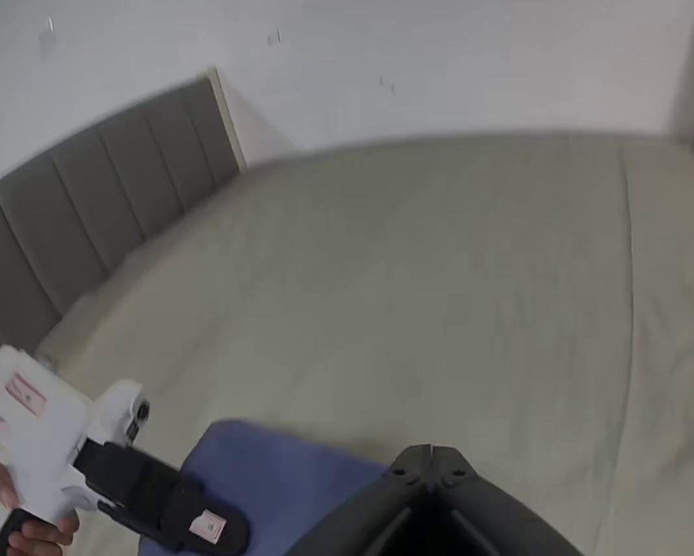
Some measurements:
Report the depth value at the spot at pixel [436, 336]. Use cm. 35.7
Is the camera more than 44cm away from the spot at pixel [252, 528]? no
Camera-to-spot at pixel [374, 209] range (cm)? 64.9
